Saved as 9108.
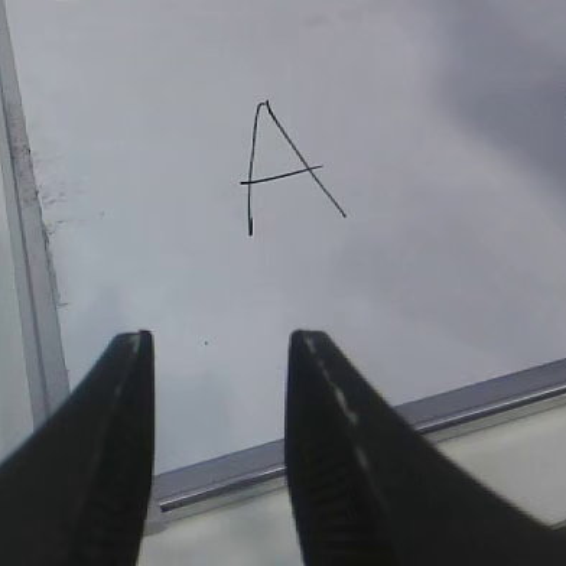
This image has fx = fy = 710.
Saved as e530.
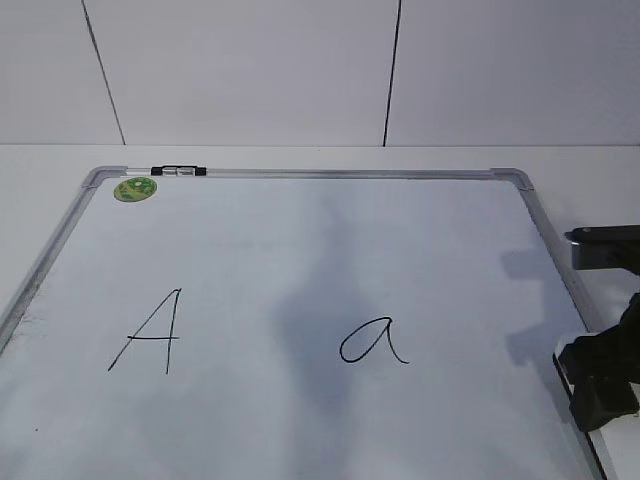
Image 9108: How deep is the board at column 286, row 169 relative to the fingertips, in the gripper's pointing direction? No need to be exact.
12 inches
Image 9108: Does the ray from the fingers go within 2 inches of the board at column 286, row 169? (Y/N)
N
